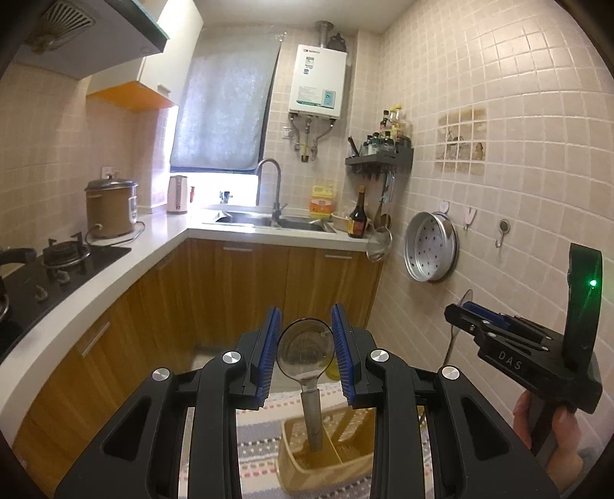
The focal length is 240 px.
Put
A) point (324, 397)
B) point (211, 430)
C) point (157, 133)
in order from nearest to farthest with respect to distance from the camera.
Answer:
point (211, 430)
point (324, 397)
point (157, 133)

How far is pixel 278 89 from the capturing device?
4.439 feet

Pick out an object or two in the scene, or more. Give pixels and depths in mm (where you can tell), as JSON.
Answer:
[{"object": "table", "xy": [253, 457]}, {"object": "yellow basket", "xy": [326, 457], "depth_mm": 204}, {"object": "clear spoon", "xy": [305, 351]}]

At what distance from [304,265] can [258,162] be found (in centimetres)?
83.2

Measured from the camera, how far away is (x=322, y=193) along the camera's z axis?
1.589 meters

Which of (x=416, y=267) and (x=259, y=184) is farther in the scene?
(x=259, y=184)

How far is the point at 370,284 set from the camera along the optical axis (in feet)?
4.211

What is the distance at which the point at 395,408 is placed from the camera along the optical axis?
5.2 centimetres

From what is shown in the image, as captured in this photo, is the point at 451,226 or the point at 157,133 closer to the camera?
the point at 451,226

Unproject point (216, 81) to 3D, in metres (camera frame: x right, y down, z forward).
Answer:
(-0.647, -1.224, 1.257)

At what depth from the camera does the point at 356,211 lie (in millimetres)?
1193

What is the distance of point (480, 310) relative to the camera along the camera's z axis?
193mm

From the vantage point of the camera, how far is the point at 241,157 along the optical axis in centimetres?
148.8

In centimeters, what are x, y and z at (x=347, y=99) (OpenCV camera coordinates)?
(27.5, -106.9, 137.1)

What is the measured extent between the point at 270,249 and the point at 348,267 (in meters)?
0.411

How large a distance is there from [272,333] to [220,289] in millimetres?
1174

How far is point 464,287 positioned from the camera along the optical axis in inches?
25.56

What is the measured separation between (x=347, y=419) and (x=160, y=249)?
821mm
